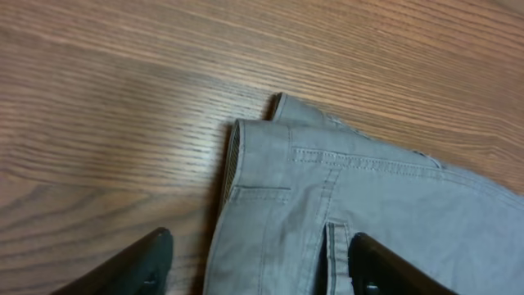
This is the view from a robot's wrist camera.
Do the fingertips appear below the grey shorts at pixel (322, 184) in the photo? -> yes
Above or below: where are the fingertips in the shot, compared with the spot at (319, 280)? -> above
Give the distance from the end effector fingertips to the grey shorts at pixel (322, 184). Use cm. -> around 11.8 centimetres
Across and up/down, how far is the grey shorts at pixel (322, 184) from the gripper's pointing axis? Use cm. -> right by 4.6 centimetres, down by 4.2 centimetres
